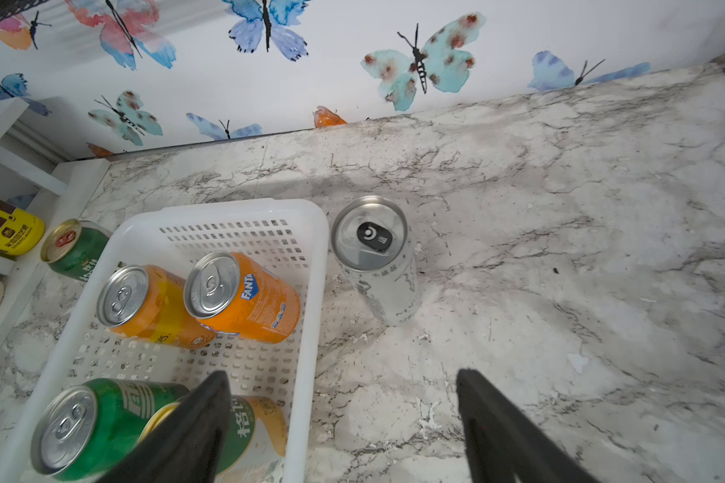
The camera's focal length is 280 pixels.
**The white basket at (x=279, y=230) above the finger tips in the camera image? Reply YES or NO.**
YES.

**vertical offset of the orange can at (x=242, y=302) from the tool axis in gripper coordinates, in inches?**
Down: 2.6 inches.

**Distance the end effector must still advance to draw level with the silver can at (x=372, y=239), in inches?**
4.1 inches.

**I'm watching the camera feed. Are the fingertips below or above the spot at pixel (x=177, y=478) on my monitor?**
Above.

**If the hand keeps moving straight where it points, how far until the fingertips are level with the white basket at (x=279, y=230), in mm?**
202 millimeters.

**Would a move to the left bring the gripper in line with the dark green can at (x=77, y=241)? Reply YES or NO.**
YES.

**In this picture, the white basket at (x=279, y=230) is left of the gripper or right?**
Left.

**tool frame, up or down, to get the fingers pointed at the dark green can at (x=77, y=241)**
Down.

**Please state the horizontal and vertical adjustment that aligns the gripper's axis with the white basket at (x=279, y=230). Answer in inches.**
Left: 2.4 inches, then down: 1.8 inches.

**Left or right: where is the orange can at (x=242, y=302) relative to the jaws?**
Left.

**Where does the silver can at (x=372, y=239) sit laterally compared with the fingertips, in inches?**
Right: 0.9 inches.

